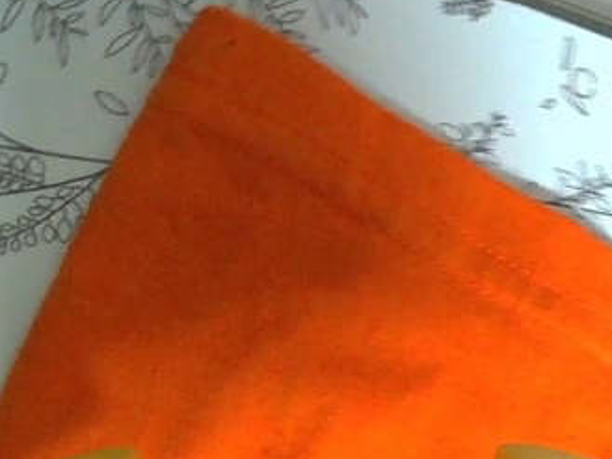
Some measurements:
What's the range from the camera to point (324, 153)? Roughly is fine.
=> That's 12 cm.
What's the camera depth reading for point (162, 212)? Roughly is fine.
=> Its depth is about 11 cm.
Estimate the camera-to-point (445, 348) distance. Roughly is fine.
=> Close to 13 cm.
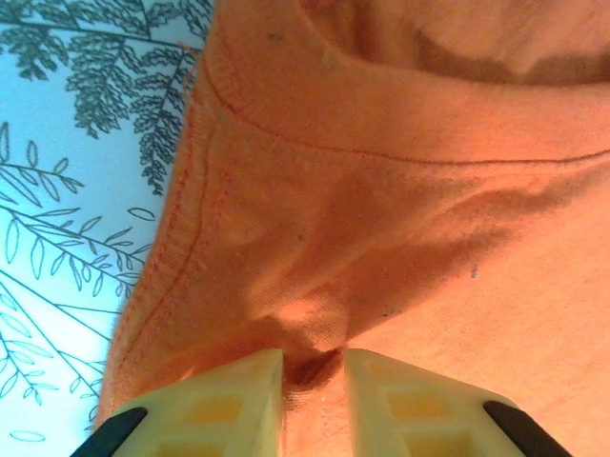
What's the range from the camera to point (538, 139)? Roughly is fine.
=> That's 8 cm.
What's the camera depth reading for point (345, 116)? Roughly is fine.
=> Its depth is about 7 cm.
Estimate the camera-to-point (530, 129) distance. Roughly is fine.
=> Close to 8 cm.
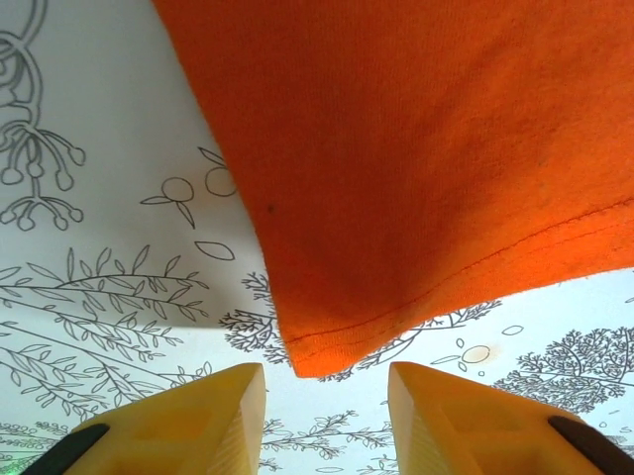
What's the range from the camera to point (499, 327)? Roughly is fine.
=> That's 12 cm.
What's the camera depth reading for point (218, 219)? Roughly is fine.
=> Its depth is about 8 cm.
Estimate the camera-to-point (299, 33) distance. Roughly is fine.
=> Close to 6 cm.
